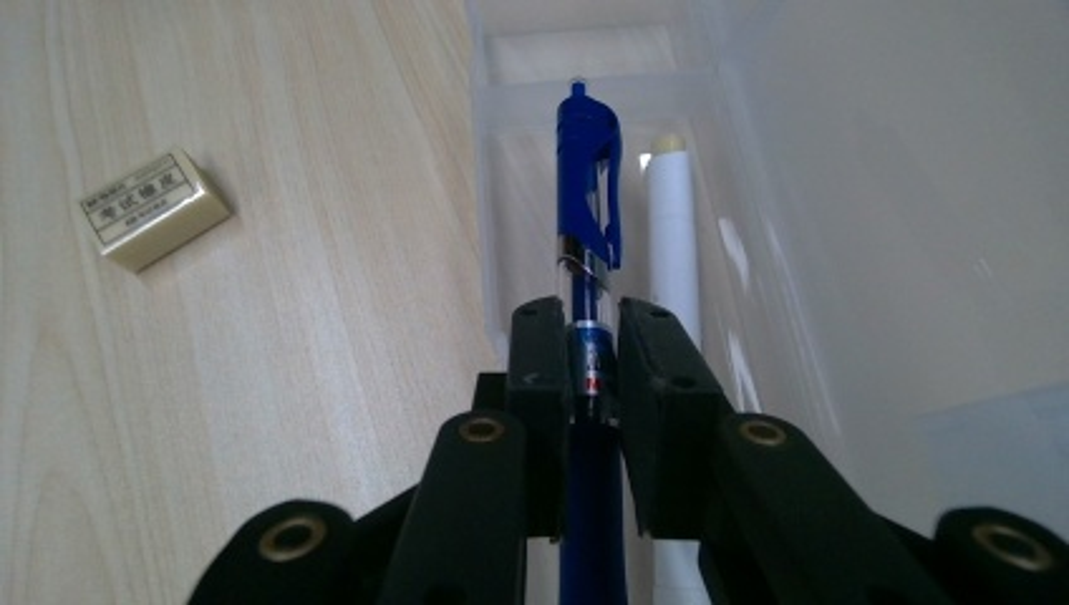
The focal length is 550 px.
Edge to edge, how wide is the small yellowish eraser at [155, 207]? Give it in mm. 32 mm
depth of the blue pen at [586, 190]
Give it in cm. 10.9 cm
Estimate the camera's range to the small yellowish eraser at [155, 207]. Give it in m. 0.151 m
